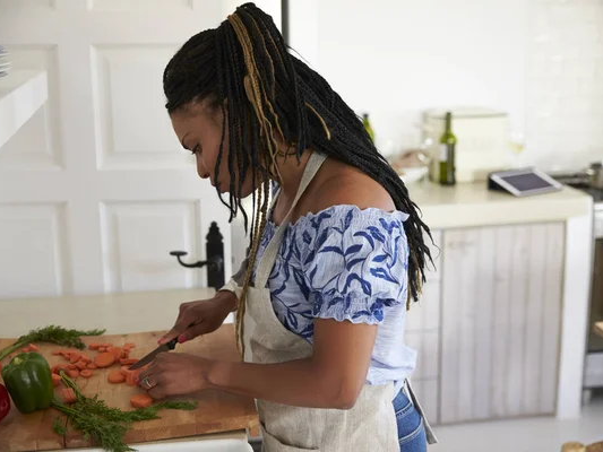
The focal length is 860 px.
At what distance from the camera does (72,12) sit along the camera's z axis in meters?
2.69

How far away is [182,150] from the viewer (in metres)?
2.83

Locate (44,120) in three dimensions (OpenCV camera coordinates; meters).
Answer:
(-0.82, -0.34, 2.77)

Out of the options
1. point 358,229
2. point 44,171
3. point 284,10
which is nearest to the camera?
point 358,229

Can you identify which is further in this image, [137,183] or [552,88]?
[552,88]

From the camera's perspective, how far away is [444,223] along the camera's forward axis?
358 cm

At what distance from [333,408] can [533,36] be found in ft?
10.3

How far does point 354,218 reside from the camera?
1.44m

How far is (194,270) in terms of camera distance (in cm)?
292

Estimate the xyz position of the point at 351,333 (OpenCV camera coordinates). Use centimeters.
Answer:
(8, 18, 141)

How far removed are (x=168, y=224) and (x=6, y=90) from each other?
1.34 meters

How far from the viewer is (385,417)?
5.35 ft

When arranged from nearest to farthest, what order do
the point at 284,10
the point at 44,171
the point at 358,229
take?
1. the point at 358,229
2. the point at 44,171
3. the point at 284,10

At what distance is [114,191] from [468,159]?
1846 mm

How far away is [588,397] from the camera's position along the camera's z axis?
13.1ft

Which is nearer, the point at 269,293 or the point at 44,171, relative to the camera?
the point at 269,293

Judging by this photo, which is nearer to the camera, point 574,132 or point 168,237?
point 168,237

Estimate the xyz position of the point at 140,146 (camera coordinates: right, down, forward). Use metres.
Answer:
(-0.52, -0.26, 2.82)

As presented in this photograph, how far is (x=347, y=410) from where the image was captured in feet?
5.27

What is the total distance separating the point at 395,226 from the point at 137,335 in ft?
2.67

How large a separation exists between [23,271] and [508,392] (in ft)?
7.13

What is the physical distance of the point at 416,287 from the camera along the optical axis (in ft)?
5.73

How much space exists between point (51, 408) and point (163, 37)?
4.75 ft
